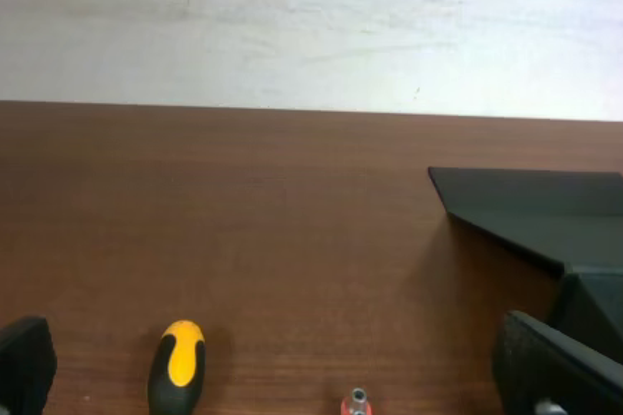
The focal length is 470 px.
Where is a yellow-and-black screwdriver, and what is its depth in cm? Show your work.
Location: (178, 367)
Endpoints: (151, 373), (202, 380)
Size in the image = sqrt((202 - 151)^2 + (380 - 373)^2) = 51 px
Actual size: about 2.7 cm
Distance = focal length * actual size / size in the image = 470 * 2.7 / 51 = 24.9 cm
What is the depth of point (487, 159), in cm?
51.5
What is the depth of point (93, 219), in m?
0.41
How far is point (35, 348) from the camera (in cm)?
8.9
